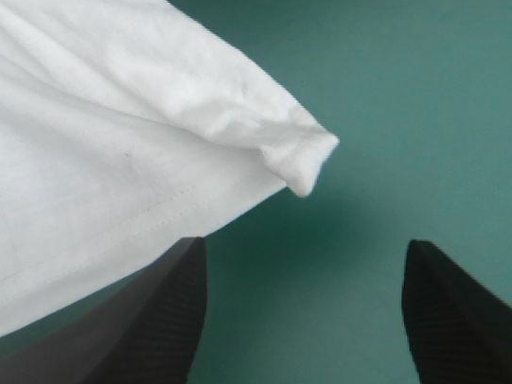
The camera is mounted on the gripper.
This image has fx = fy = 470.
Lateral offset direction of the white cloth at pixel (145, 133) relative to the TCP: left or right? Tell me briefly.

I'd say left.

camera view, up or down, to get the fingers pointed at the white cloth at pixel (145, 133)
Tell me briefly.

The answer is up.

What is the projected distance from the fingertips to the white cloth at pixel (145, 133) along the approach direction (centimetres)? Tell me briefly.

About 6 cm, forward only.

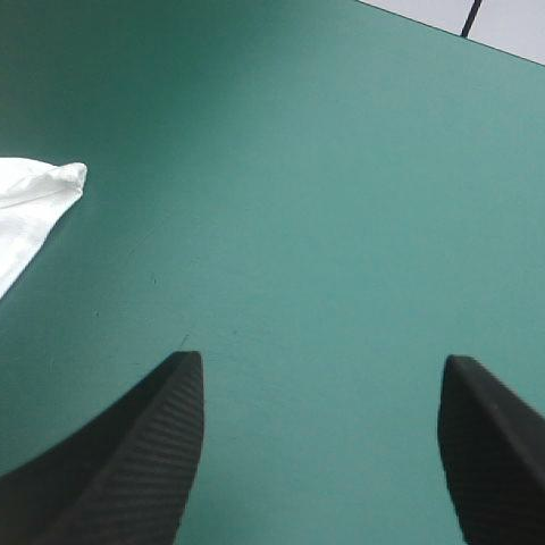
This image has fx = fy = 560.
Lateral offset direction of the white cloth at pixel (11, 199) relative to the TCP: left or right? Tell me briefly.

I'd say left.

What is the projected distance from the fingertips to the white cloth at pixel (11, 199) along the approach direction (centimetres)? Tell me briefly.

About 32 cm, forward only.

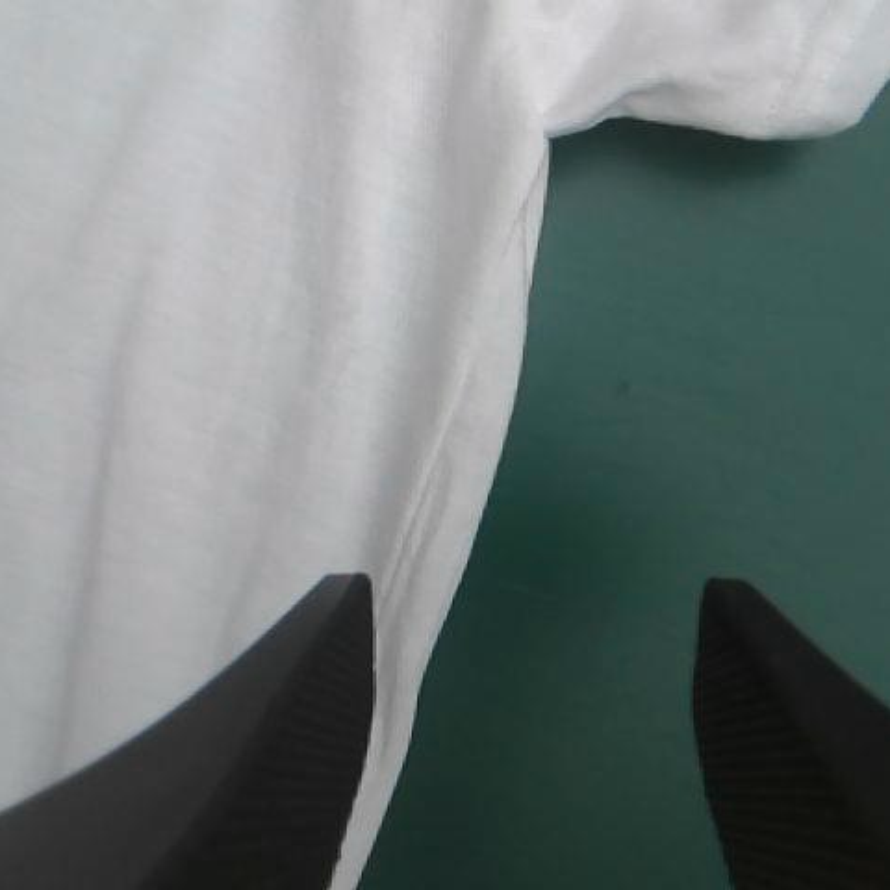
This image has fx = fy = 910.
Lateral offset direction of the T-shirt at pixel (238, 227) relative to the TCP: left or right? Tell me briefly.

I'd say left.

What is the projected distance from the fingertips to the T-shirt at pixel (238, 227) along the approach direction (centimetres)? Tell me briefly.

About 10 cm, forward only.

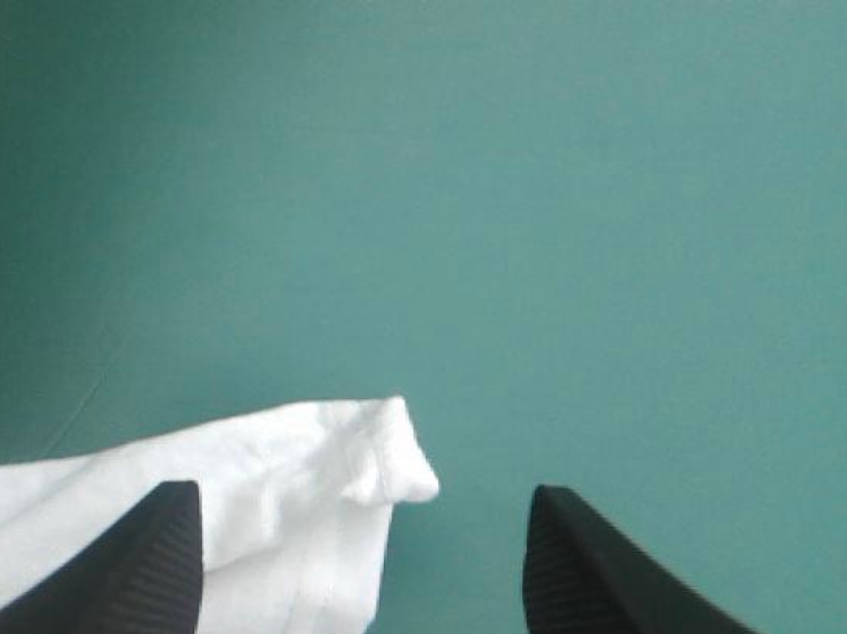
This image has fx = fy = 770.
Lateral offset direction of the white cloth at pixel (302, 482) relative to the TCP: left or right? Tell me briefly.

I'd say left.

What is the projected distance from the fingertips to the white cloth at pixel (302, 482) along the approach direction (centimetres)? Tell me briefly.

About 7 cm, forward only.

